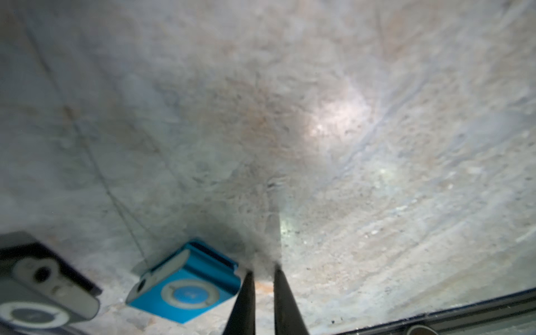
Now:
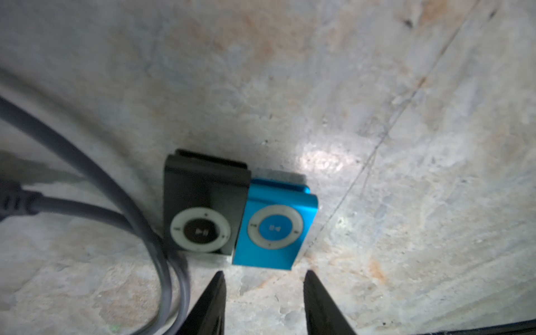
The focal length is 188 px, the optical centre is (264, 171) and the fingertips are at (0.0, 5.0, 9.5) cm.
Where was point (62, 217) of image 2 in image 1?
out of view
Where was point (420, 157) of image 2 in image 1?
[176, 183]
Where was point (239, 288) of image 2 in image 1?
[135, 327]
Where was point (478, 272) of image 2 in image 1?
[411, 259]
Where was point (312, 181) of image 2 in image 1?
[84, 241]
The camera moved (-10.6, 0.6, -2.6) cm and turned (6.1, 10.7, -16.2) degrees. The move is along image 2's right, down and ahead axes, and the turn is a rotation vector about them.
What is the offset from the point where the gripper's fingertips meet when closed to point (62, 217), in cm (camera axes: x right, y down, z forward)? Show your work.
Same point in image 1: out of view, so can't triangulate
Depth by eye ≈ 7.9 cm
Right of the camera = (x − centre x) × depth / focal length = (62 − 264) × 7.9 / 188 = -8.5 cm
Down from the camera = (y − centre y) × depth / focal length = (217 − 171) × 7.9 / 188 = 1.9 cm
From the fingertips = (right, down, depth) − fingertips = (-8.5, 1.9, 7.9) − (0.0, 5.0, 9.5) = (-8.5, -3.1, -1.6) cm
Between the fingers? no
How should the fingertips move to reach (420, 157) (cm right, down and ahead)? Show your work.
Same point in image 1: (176, 183)
Lens distortion: small
Corrected for the turn = (176, 183) rotated by (-6.1, -10.7, 16.2) degrees = (125, 172)
Shift in x = 125 − 420 = -295 px
Pixels from centre = 125 − 264 = -139 px
Depth = (focal length × move right − pixels from centre × move ahead) / shift = (188 × (-10.6) − (-139) × (-2.6)) / (-295) = (-1992.8 − 361.4) / (-295) = -2354.2 / (-295) = 8.0 cm
Right of the camera = (x − centre x) × depth / focal length = (420 − 264) × 8.0 / 188 = 6.6 cm
Down from the camera = (y − centre y) × depth / focal length = (157 − 171) × 8.0 / 188 = -0.6 cm
From the fingertips = (right, down, depth) − fingertips = (6.6, -0.6, 8.0) − (0.0, 5.0, 9.5) = (6.6, -5.6, -1.5) cm
Between the fingers? no
